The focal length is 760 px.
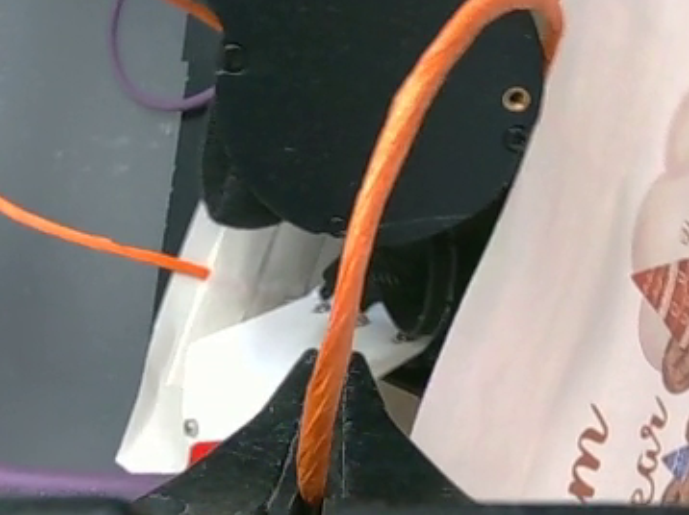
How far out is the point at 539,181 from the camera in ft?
0.507

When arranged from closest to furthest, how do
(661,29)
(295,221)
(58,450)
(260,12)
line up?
(260,12) → (295,221) → (661,29) → (58,450)

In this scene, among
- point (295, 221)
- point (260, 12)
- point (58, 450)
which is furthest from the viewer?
point (58, 450)

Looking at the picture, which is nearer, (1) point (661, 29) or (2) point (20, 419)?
(1) point (661, 29)

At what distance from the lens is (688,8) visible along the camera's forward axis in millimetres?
176

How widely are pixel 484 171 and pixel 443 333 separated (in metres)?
0.083

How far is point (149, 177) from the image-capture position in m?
0.511

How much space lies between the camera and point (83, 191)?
0.525 m

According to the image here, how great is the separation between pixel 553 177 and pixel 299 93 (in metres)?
0.060

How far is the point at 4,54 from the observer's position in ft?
1.858

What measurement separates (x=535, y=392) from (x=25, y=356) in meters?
0.433

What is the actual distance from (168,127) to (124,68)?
0.195ft

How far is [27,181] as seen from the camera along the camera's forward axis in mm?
540

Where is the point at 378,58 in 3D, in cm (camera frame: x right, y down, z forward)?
(0.6, -3.3, 12.6)

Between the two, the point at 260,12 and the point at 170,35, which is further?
the point at 170,35

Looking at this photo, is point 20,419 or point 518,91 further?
point 20,419

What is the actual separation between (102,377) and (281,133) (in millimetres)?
406

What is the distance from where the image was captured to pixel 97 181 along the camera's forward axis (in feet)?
1.717

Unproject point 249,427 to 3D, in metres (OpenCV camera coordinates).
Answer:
(-0.013, 0.023, 0.102)

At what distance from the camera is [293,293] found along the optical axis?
0.806 ft

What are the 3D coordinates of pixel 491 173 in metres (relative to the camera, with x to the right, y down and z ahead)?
(0.027, -0.015, 0.137)

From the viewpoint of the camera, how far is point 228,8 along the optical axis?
0.118m

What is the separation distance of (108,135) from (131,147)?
0.021 m
